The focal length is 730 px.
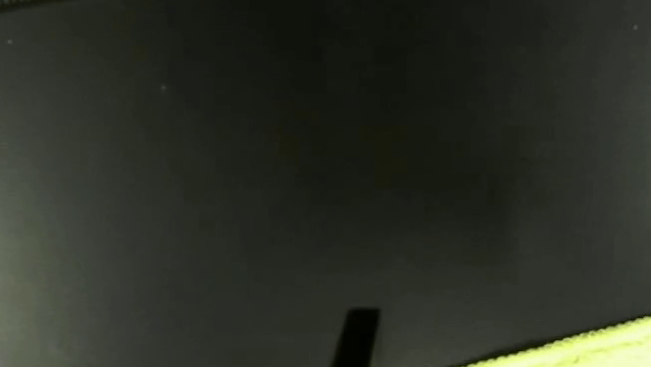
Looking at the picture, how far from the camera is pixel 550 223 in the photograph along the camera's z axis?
0.21m

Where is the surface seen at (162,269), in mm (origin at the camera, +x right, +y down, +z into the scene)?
(-45, 24, 212)

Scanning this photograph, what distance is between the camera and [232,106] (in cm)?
20.1

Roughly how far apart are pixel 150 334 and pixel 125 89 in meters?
0.07

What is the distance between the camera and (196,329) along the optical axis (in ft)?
0.71

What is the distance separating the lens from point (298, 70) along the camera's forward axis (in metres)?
0.20

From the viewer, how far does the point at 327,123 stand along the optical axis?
0.20 metres

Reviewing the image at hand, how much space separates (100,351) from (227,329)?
36 millimetres

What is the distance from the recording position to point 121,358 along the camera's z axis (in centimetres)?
21.9

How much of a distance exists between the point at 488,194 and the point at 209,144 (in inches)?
3.07

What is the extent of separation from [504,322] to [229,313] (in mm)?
81

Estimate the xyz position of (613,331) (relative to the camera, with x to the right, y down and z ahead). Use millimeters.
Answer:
(89, 46, 214)

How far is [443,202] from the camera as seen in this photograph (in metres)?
0.21

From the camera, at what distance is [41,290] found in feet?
0.70

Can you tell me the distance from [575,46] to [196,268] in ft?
0.40

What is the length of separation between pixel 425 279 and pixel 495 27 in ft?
0.24

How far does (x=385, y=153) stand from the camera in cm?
20.3

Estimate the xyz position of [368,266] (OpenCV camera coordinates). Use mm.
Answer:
(13, 24, 211)
